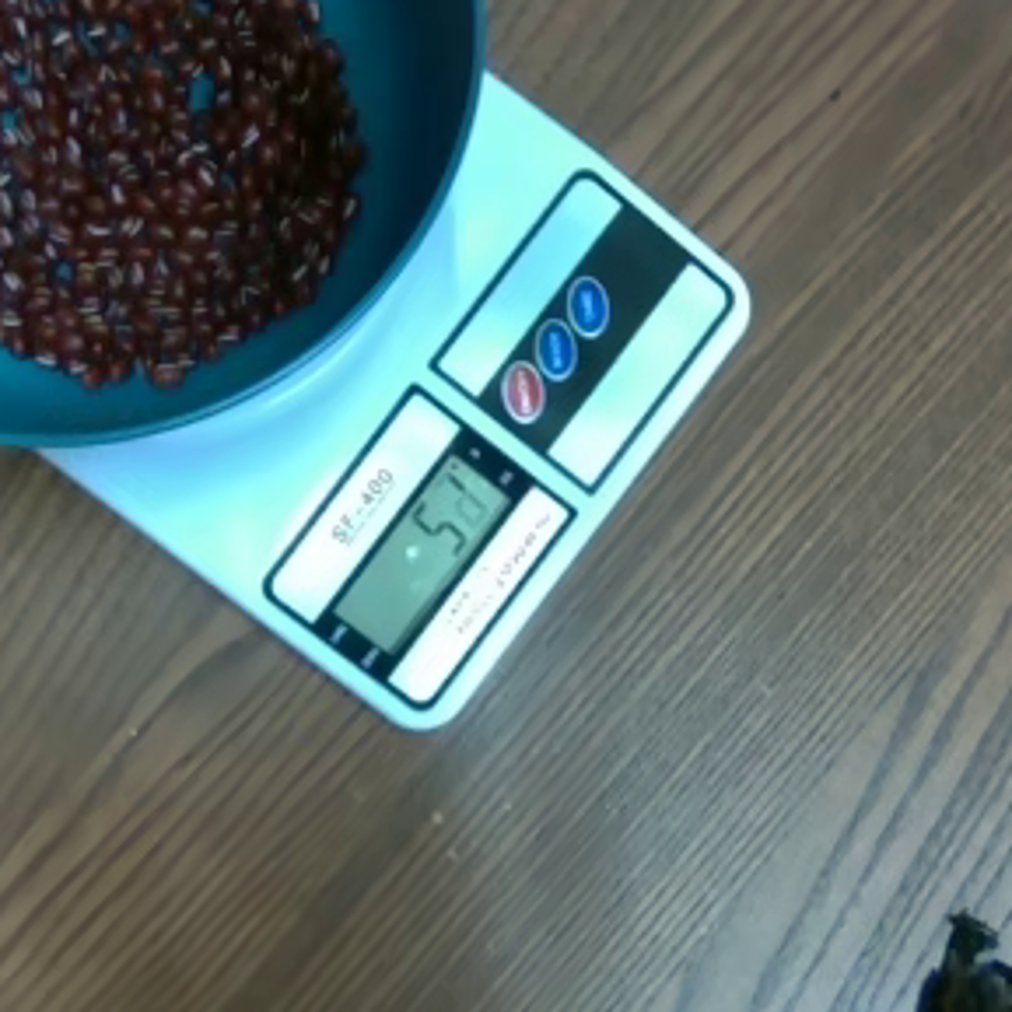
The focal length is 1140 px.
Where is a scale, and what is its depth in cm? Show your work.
Location: (386, 506)
Opposite edges: (239, 601), (587, 145)
Size in pixels = √((587 − 239)² + (601 − 145)²) = 574 px
Actual size ≈ 15.2 cm
Depth = focal length × actual size ÷ size in pixels = 1140 × 15.2 ÷ 574 = 30.2 cm
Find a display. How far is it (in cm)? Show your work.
Location: (456, 513)
Opposite edges: (362, 635), (480, 478)
Size in pixels = √((480 − 362)² + (635 − 478)²) = 196 px
Actual size ≈ 5.2 cm
Depth = focal length × actual size ÷ size in pixels = 1140 × 5.2 ÷ 196 = 30.2 cm
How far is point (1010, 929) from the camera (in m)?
0.32
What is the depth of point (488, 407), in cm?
30.0
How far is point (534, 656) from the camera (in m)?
0.32
